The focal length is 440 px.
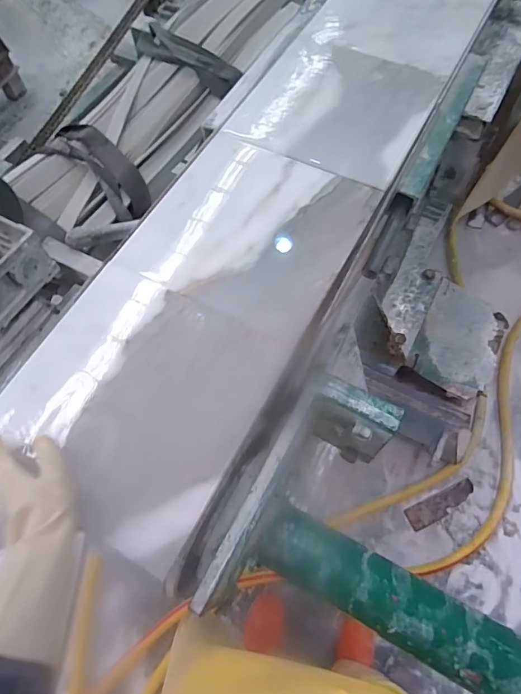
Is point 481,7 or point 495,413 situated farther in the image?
point 495,413

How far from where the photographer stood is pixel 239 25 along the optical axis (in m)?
1.00

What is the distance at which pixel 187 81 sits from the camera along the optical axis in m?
0.97

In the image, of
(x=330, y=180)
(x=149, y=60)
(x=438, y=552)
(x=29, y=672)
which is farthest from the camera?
(x=438, y=552)

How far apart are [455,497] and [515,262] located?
2.720ft

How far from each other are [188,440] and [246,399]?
0.09 meters

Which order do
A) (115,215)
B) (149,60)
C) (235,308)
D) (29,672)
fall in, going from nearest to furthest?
1. (29,672)
2. (235,308)
3. (115,215)
4. (149,60)

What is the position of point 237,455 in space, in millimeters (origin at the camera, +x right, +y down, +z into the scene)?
(-28, 133, 542)

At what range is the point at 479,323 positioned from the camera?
1.02m

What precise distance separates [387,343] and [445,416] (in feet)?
0.85

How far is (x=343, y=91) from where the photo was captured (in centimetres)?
77.4

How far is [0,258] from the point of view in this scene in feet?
1.91

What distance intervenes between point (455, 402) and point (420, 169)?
1.711 feet

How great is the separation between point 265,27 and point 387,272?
0.65 metres

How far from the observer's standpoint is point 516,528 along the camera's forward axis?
1.17 meters

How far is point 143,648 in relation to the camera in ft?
3.48

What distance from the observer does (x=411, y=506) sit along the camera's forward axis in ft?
3.94

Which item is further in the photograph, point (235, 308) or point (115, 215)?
point (115, 215)

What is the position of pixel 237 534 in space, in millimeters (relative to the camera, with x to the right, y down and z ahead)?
(-27, 225, 528)

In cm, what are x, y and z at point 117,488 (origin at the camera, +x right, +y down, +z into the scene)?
(-16.4, 16.3, 50.7)

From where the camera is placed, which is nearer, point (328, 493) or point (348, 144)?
point (348, 144)

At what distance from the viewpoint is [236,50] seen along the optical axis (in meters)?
0.99

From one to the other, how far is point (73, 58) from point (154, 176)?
1.51 m
